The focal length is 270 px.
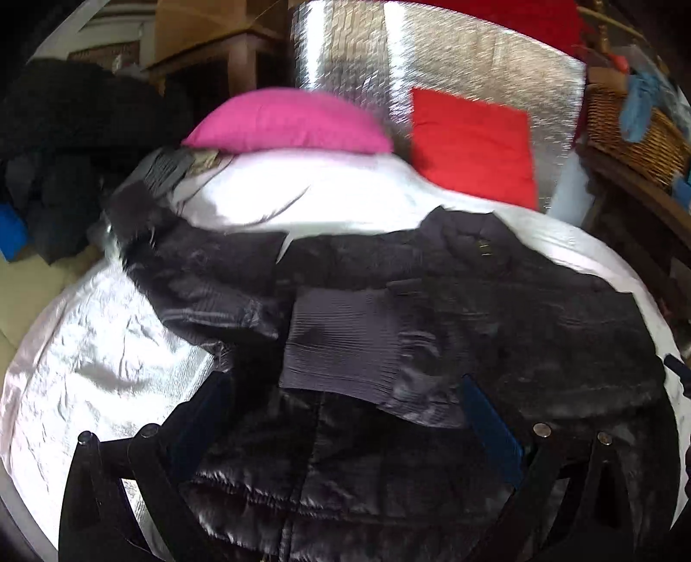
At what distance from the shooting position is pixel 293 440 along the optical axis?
0.15 metres

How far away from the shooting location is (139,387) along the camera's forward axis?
0.597ft

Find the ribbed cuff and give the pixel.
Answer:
[340,346]

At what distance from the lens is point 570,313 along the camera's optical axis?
0.677ft

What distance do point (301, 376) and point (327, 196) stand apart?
35.2 cm

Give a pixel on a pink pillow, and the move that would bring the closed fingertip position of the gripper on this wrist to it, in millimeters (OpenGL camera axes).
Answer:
[288,123], offset (-97, 338, -253)

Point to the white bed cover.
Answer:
[99, 359]

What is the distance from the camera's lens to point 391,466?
14.3 cm

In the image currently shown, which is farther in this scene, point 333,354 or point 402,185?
point 402,185

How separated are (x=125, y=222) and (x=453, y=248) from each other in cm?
50.7

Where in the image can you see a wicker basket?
(606, 115)

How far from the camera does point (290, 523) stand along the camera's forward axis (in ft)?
0.37

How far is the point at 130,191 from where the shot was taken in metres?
0.32

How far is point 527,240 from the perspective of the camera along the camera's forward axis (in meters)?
0.38

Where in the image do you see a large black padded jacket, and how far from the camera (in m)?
(497, 328), 0.181 m

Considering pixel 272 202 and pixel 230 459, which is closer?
pixel 230 459

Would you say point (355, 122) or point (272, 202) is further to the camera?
point (272, 202)

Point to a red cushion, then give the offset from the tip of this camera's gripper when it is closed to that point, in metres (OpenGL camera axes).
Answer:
(470, 143), offset (0.353, 0.466, -0.460)

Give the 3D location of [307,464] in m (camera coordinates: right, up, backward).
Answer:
(-0.023, -0.105, -0.142)

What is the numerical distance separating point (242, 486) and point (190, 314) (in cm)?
14.1

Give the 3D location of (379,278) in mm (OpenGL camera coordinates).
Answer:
(37, 20, -273)

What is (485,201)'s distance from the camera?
1.704 ft

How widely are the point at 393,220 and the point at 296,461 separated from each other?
36.7 cm
